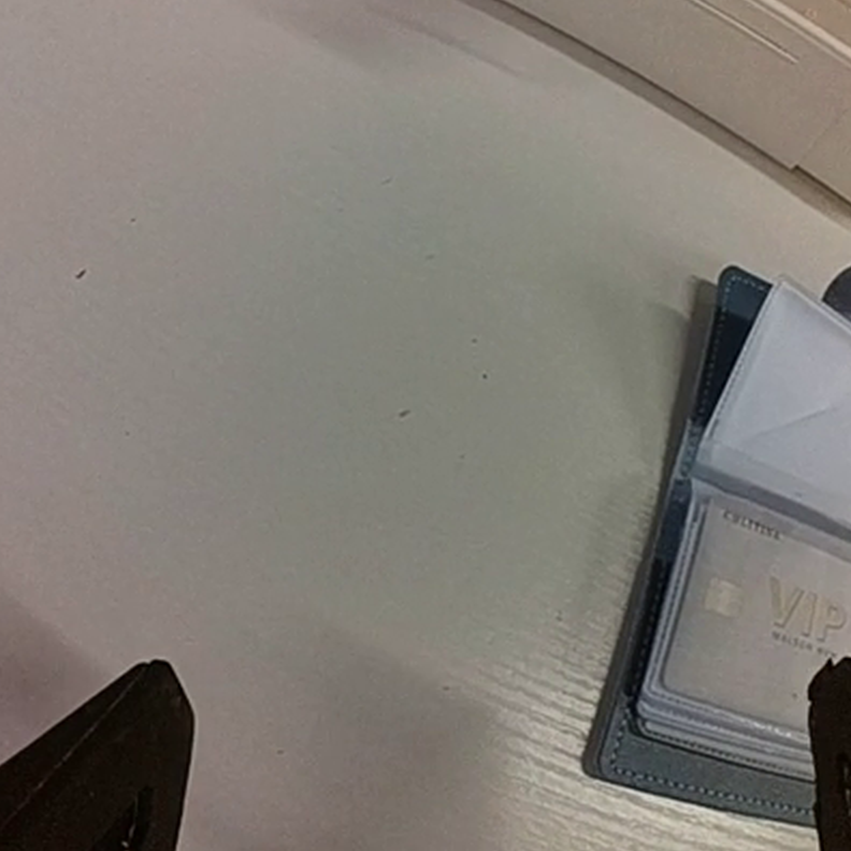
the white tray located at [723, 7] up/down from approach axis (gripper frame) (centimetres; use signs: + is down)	-9.5
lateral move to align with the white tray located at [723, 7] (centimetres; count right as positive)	8.4
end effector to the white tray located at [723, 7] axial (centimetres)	21.3
